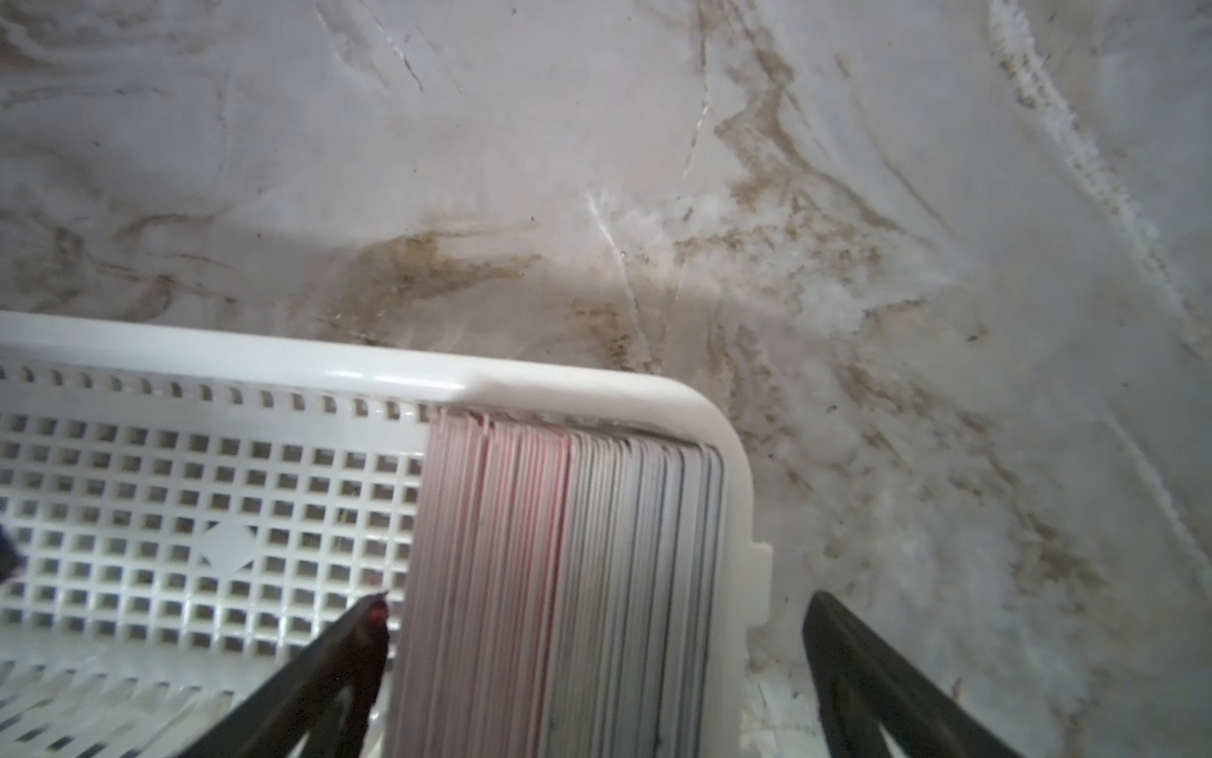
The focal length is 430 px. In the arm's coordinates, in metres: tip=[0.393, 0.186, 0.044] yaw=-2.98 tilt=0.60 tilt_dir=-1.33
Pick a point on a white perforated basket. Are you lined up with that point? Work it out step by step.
White perforated basket: at (212, 464)
Going straight down, the gripper lands at: (599, 619)
Offset right in the picture ≈ -0.115 m
Offset up in the picture ≈ 0.029 m
Picture right, in the arm's axes = (cos(yaw), sin(yaw)) = (cos(-2.98), sin(-2.98)) = (-0.987, -0.161)
Picture up, in the arm's axes = (-sin(yaw), cos(yaw)) = (0.161, -0.987)
Move = offset right × picture right + offset up × picture up = -0.115 × (-0.987, -0.161) + 0.029 × (0.161, -0.987) = (0.118, -0.010) m
New position = tip + move = (0.393, 0.186) + (0.118, -0.010) = (0.511, 0.176) m
Length of the move = √(0.118² + (-0.010)²) = 0.118 m
Lined up (within 0.02 m)? 0.118 ≥ 0.02, so no
